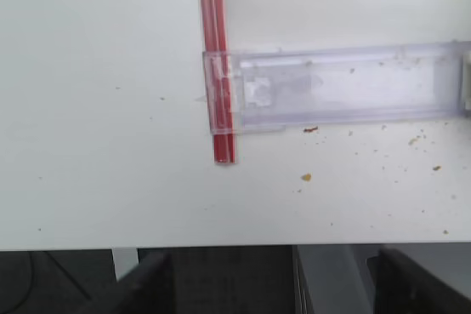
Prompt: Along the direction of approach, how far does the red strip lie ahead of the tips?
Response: 10.3 centimeters in the pointing direction.

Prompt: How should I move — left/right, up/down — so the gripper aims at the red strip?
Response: Just 2.3 centimeters left and 1.1 centimeters up.

